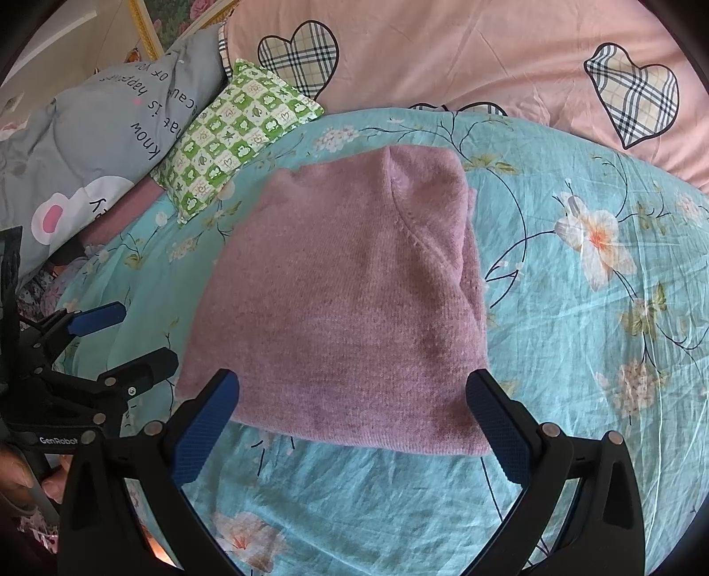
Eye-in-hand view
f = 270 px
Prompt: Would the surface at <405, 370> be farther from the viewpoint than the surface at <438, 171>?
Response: no

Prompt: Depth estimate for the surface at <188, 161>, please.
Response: about 17.0 inches

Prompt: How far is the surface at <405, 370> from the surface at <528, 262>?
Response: about 6.4 inches

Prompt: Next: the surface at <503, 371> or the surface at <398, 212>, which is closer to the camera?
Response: the surface at <503, 371>

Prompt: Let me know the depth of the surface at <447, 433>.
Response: about 4.7 inches

